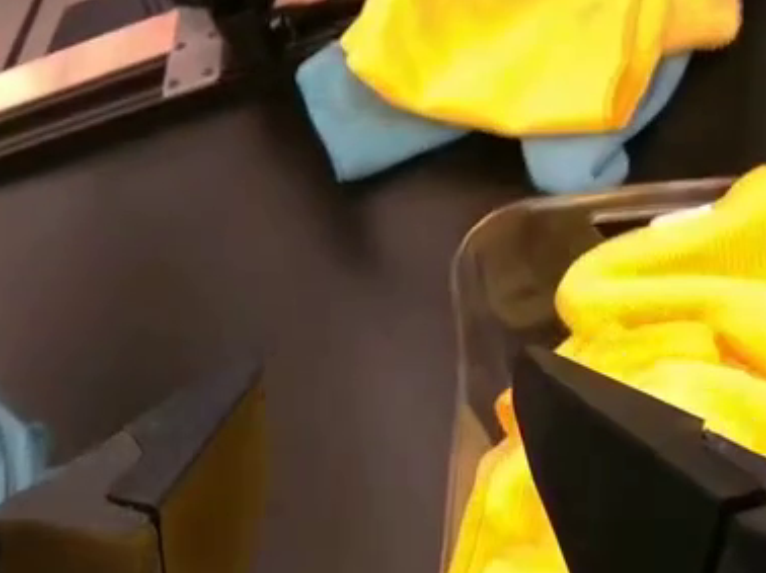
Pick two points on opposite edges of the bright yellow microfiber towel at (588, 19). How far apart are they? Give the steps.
True span ≈ 22.1 cm
Edge pixels: (359, 19), (738, 19)
Apparent span = 738 - 359 = 379 px
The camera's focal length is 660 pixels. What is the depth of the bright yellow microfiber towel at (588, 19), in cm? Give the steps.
Distance = focal length * true span / apparent span = 660 * 22.1 / 379 = 38.5 cm
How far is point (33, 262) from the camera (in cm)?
49.3
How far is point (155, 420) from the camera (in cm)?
7.8
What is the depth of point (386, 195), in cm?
41.2
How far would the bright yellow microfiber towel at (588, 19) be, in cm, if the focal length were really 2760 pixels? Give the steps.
Distance = focal length * true span / apparent span = 2760 * 22.1 / 379 = 160.9 cm
